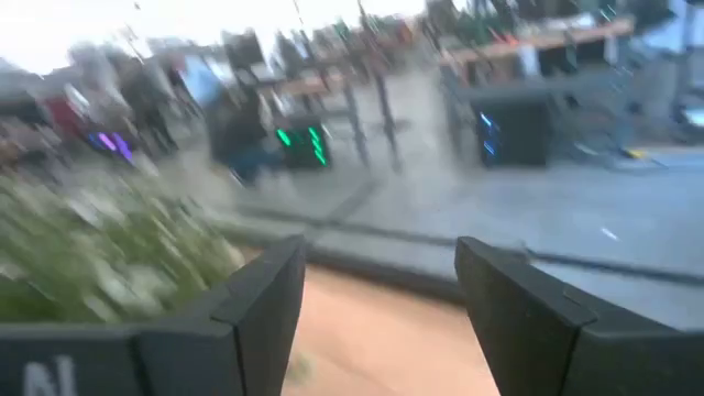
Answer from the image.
[request] Give an estimate of the distance between the spot at pixel 485,179 and the spot at pixel 341,33. Measure in m.
[reply] Approximately 2.00 m
[request] Could you check which is nearer to the camera, the spot at pixel 341,33 or the spot at pixel 485,179?
[reply] The spot at pixel 485,179
[request] Estimate the distance between the camera and the spot at pixel 301,139. Measure in m.
[reply] Approximately 3.49 m
[request] Estimate the camera's range to the spot at pixel 105,30. Measure in m.
[reply] Approximately 3.85 m
[request] How far is the spot at pixel 662,146 from me, looking through this camera (m)?
[reply] Approximately 2.22 m
